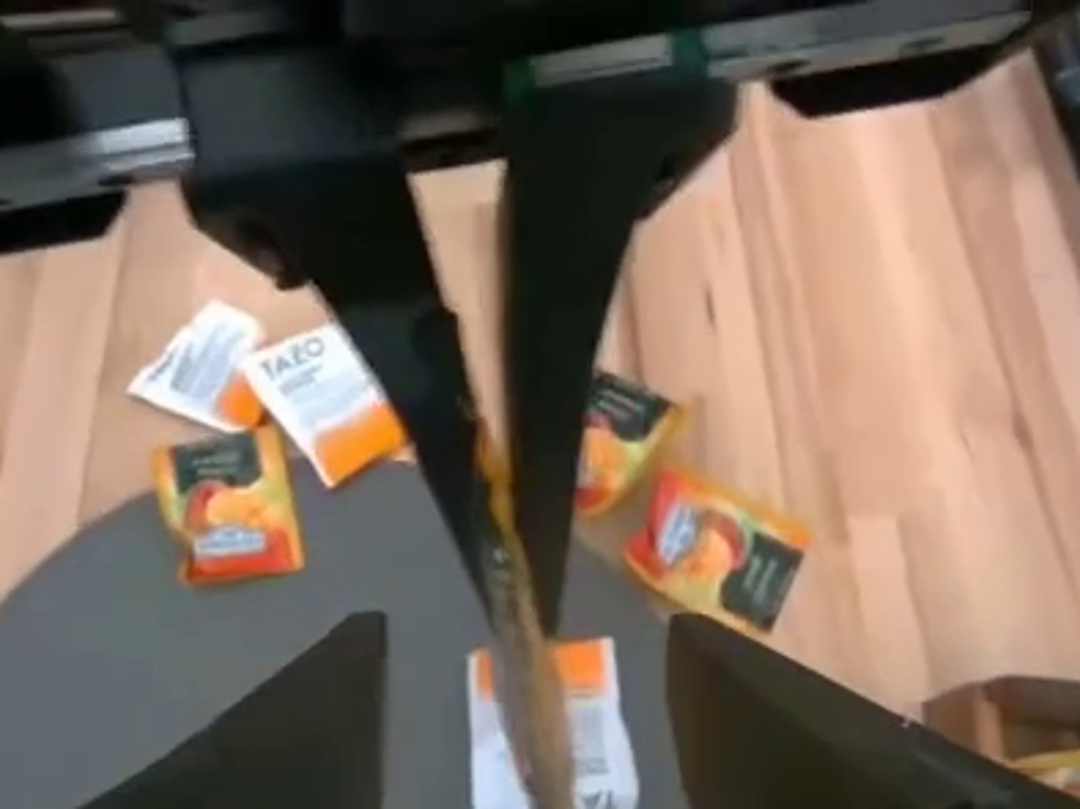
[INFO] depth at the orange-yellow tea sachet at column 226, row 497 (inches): 17
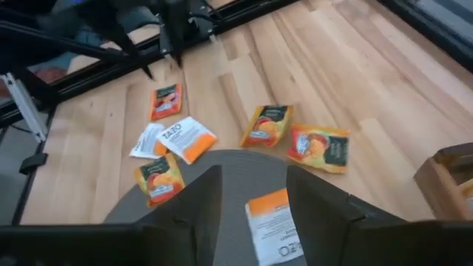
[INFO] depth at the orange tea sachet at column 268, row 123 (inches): 14
